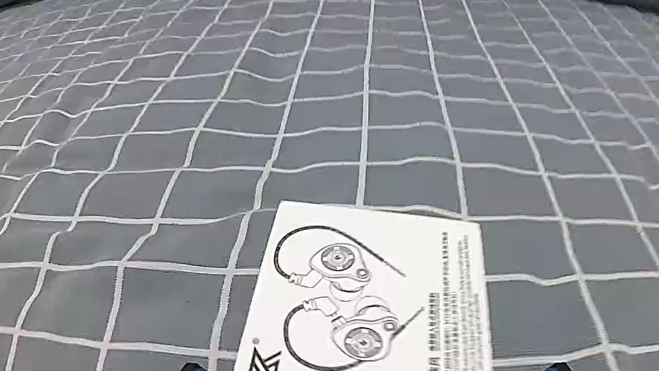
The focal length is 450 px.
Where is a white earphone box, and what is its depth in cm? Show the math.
Position in the image: (367, 334)
Endpoints: (248, 316), (490, 340)
Span in the image = sqrt((490 - 248)^2 + (340 - 316)^2) = 243 px
True span ≈ 6.8 cm
Depth = focal length * true span / span in the image = 450 * 6.8 / 243 = 12.6 cm
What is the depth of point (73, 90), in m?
0.282
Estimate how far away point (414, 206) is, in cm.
21.0
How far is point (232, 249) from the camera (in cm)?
18.6
